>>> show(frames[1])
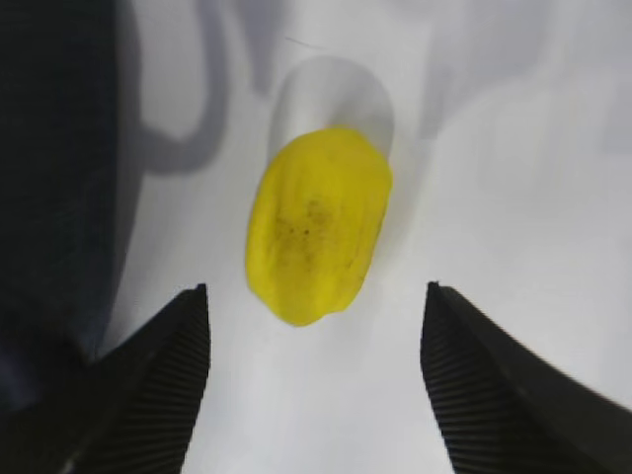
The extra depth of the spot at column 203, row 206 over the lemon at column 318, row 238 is 6.8 centimeters.
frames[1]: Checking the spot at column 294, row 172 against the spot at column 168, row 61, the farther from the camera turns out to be the spot at column 168, row 61.
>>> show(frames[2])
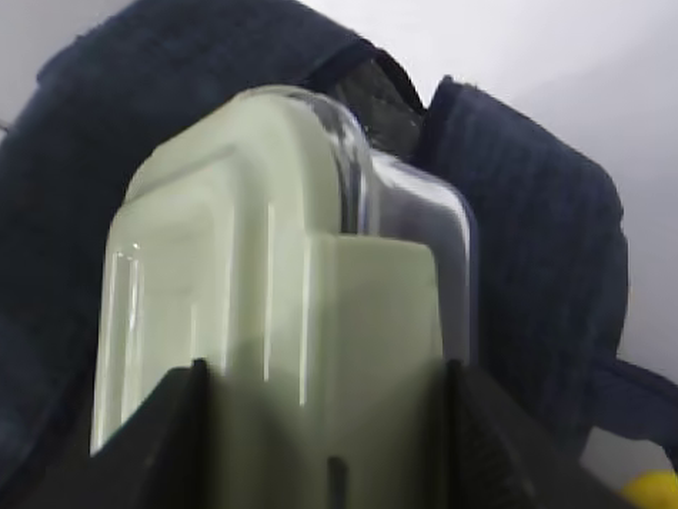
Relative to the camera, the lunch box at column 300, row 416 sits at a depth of 9.7 centimeters.
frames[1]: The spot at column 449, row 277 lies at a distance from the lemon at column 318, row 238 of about 7.2 centimeters.
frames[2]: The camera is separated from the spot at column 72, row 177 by 19.6 centimeters.
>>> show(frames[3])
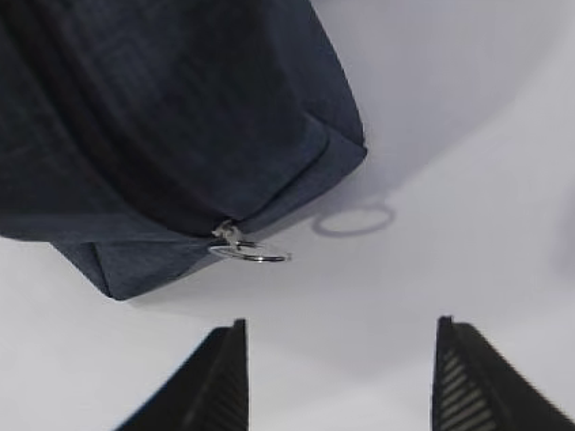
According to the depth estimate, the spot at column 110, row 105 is 15.5 centimeters from the camera.
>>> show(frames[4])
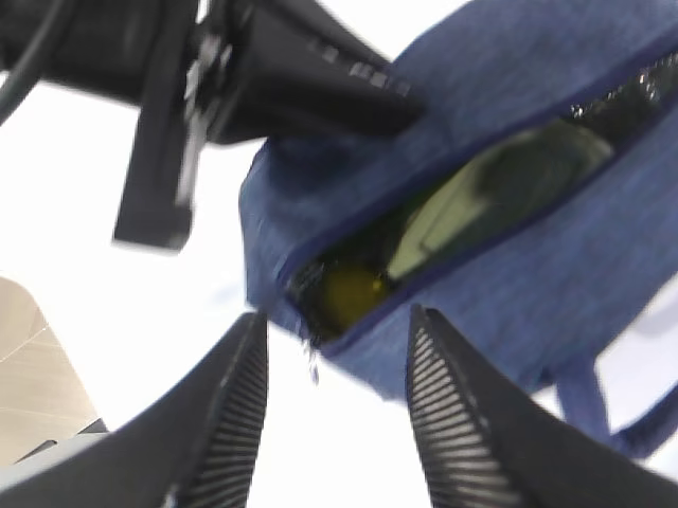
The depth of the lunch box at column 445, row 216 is 18.5 centimeters.
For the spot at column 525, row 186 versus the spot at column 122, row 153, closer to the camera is the spot at column 525, row 186.
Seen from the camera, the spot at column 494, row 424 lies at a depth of 7.4 centimeters.
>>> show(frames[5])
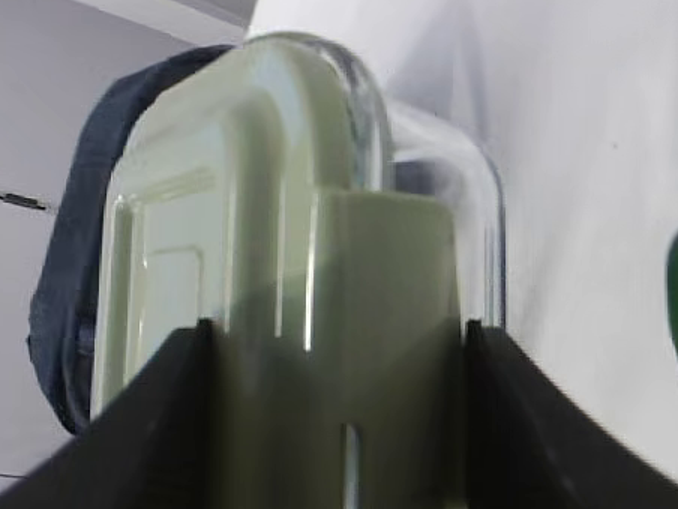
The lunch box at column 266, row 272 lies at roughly 11.1 centimeters from the camera.
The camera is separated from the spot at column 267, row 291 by 11.0 centimeters.
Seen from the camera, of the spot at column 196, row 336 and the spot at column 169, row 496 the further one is the spot at column 196, row 336.
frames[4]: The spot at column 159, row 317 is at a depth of 38.4 centimeters.
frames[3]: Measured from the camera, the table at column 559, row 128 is 32.8 centimeters away.
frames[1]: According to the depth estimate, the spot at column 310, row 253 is 13.6 centimeters from the camera.
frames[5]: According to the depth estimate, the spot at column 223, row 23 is 113.9 centimeters from the camera.
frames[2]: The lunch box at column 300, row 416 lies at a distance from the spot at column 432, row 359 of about 2.4 centimeters.
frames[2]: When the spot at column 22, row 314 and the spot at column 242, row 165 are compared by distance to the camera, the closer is the spot at column 242, row 165.
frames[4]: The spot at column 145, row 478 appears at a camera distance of 6.1 centimeters.
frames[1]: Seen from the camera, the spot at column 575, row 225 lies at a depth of 16.8 centimeters.
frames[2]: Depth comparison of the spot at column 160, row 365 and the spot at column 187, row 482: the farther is the spot at column 160, row 365.
